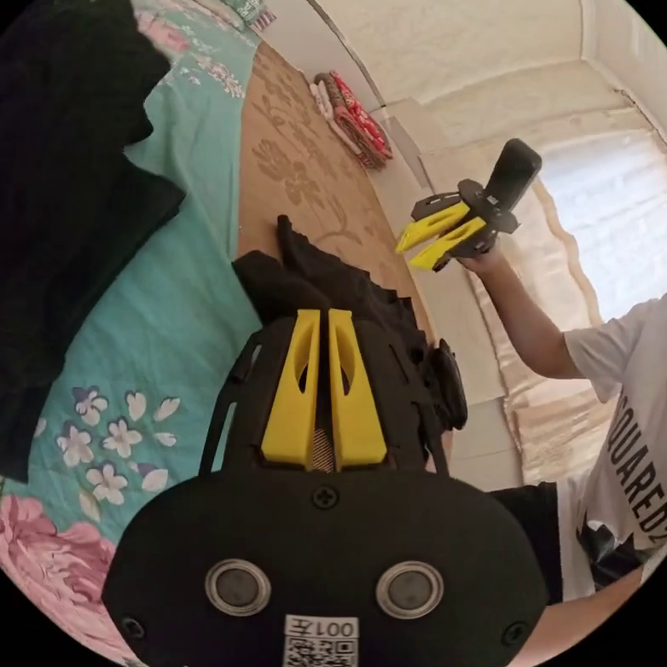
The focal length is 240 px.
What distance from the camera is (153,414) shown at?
0.121 metres

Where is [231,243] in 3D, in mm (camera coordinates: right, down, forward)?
(-106, -92, 224)

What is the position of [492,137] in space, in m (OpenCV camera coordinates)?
(1.005, -1.189, 0.978)

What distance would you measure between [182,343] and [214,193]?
17.4 cm

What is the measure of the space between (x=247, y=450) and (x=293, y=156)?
58.2 cm

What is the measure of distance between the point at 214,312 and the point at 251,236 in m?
0.122

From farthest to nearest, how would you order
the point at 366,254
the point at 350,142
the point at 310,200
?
the point at 350,142, the point at 366,254, the point at 310,200

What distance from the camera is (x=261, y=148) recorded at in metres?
0.340

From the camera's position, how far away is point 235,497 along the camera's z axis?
0.158 feet

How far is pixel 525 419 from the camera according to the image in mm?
1029

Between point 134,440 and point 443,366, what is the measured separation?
2.654 feet

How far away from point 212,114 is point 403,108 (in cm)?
172.9

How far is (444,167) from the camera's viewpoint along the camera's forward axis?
110.8cm

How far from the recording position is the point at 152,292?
14.1 centimetres

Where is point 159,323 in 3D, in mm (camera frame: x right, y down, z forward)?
(-121, -5, 142)

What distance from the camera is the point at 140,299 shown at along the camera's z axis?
0.133m

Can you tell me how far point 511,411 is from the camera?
1085 millimetres

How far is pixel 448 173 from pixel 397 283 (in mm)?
916

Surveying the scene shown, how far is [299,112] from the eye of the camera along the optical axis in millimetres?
609

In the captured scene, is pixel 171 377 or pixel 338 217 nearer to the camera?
pixel 171 377

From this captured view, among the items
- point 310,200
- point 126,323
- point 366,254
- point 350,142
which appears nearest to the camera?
point 126,323

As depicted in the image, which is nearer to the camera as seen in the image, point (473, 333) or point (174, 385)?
point (174, 385)

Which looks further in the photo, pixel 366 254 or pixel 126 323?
pixel 366 254
